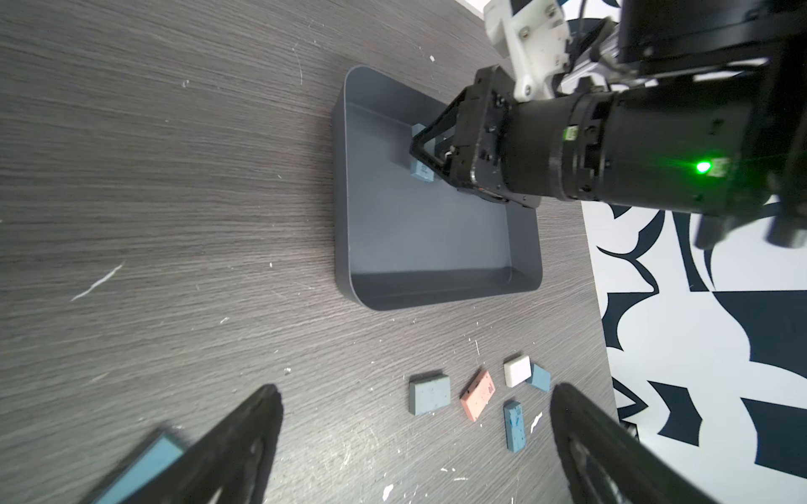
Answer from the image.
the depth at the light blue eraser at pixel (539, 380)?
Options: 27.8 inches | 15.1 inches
15.1 inches
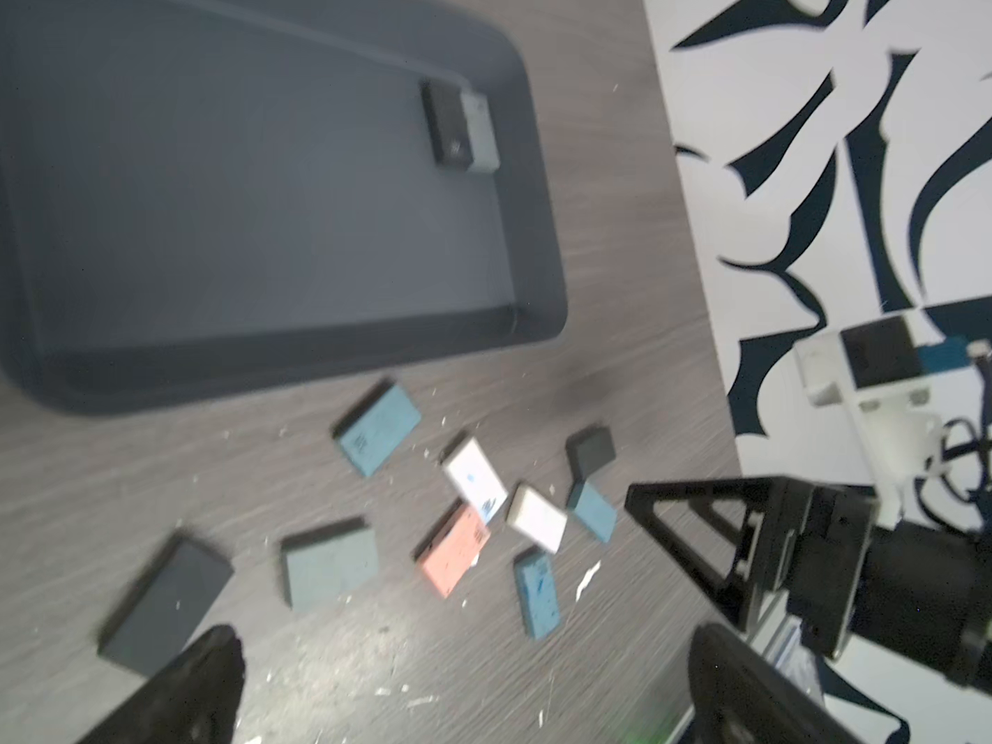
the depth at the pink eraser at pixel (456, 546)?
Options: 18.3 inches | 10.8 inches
10.8 inches
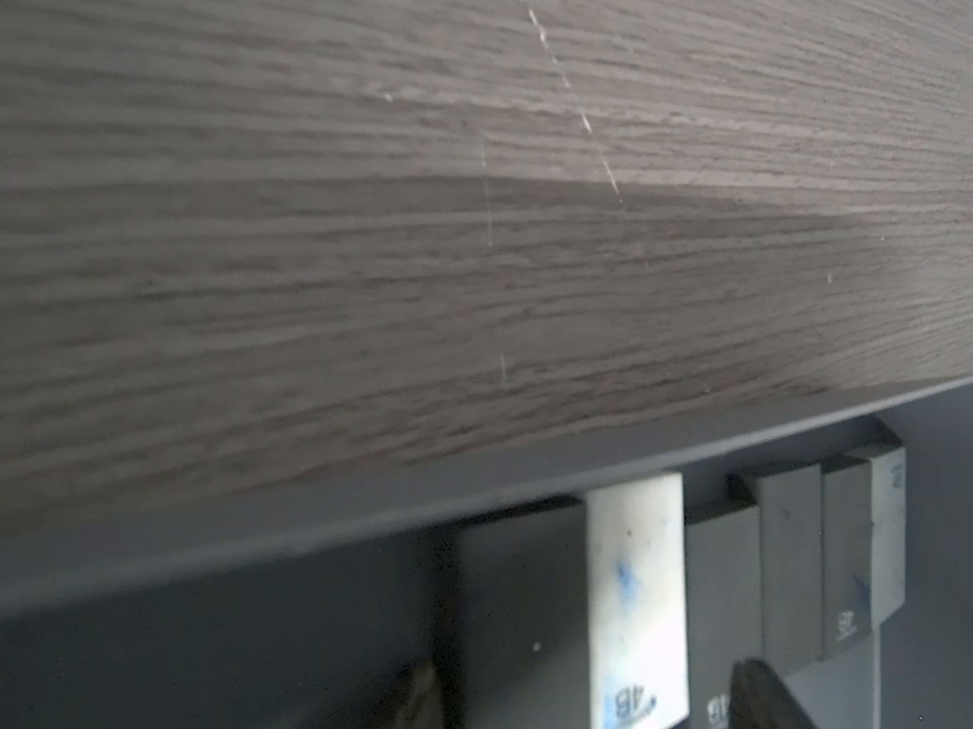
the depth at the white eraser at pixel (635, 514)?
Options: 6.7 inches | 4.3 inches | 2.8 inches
4.3 inches
